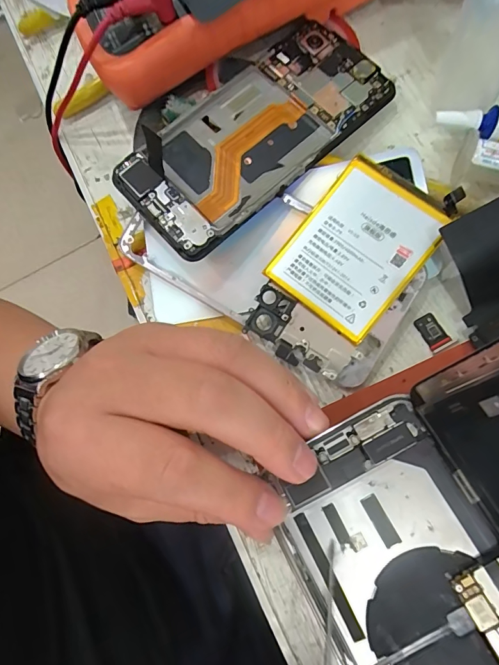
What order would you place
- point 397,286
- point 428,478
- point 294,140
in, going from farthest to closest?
point 294,140
point 397,286
point 428,478

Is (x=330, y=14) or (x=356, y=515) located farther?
(x=330, y=14)

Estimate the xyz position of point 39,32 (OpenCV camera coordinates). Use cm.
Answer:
(-15.3, -21.9, 28.6)

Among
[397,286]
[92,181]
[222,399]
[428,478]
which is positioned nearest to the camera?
[222,399]

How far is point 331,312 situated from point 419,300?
4.8cm

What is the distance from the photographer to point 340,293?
195mm

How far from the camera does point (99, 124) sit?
0.259 meters

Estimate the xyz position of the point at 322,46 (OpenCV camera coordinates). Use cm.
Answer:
(4.2, -16.4, 22.5)

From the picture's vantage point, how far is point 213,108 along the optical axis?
0.223m

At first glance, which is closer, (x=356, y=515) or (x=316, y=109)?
(x=356, y=515)

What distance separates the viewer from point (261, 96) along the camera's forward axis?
223 millimetres

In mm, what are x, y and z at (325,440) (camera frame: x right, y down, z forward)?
(31, 44, 160)

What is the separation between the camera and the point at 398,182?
0.654 ft

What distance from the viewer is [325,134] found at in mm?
212

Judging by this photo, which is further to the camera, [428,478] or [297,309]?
[297,309]

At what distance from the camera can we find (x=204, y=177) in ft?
0.696

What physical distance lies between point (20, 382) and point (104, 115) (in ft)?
0.589

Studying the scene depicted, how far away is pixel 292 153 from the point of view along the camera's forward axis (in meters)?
0.213

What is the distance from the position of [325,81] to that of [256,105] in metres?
0.040

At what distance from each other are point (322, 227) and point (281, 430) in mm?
109

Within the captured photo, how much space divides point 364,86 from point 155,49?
0.116 m

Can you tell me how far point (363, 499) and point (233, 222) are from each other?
0.142 meters

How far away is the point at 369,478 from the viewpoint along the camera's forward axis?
6.22 inches
